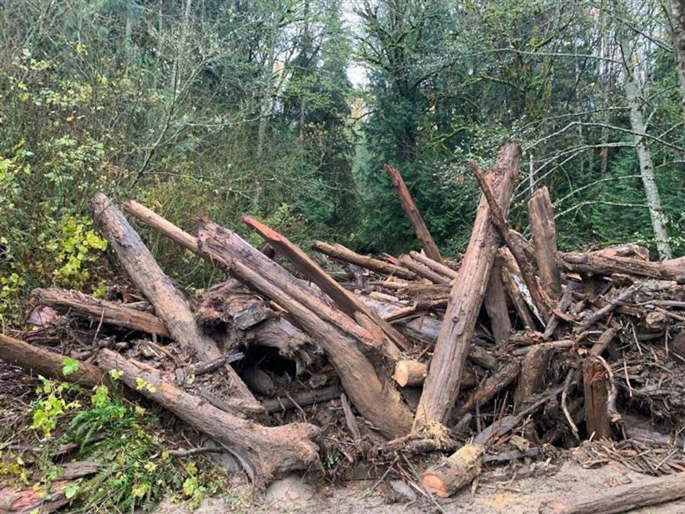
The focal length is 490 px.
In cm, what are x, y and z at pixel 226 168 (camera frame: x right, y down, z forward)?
(-247, -189, 1055)

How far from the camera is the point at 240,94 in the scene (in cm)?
1548

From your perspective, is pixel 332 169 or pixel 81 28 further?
pixel 332 169

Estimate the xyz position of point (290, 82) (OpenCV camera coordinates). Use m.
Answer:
(-1.78, -5.97, 16.94)

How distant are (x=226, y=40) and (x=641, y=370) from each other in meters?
11.7

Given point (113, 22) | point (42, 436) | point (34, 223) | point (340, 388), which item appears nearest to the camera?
point (42, 436)

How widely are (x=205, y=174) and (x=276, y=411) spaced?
6.80 m

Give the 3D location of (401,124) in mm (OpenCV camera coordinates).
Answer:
(2040, -4543, 16922)

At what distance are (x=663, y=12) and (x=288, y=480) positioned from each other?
898 centimetres

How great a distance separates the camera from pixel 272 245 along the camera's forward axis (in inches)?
163

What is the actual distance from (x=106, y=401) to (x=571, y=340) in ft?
12.2

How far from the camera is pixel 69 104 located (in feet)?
20.4

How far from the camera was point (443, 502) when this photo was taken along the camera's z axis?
10.5 feet

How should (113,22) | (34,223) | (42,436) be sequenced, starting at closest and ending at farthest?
(42,436) < (34,223) < (113,22)

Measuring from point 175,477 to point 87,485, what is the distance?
0.53 m

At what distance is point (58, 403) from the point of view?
3303 mm

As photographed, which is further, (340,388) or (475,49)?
(475,49)

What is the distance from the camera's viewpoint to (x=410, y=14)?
16.3 meters

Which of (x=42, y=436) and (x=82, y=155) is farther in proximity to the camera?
(x=82, y=155)

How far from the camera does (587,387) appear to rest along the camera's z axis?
12.5ft

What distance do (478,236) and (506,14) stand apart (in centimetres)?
983

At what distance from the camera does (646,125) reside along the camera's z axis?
925cm

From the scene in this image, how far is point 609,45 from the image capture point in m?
11.3
